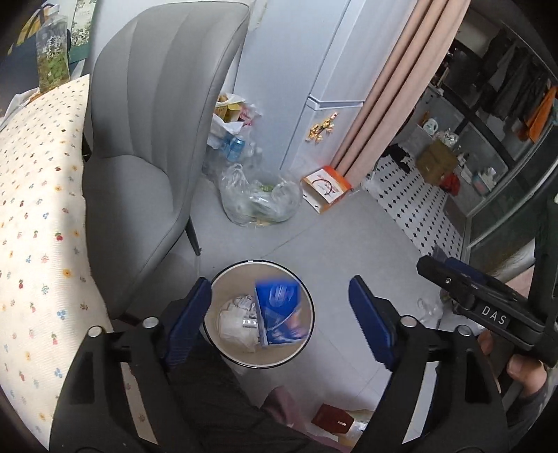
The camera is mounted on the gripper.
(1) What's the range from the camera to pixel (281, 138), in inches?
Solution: Roughly 37.2 inches from the viewpoint.
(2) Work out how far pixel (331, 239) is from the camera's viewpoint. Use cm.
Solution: That's 113.4 centimeters.
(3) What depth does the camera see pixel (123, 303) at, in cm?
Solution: Somewhere near 34.0 centimeters.
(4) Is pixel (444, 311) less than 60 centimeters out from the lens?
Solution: No
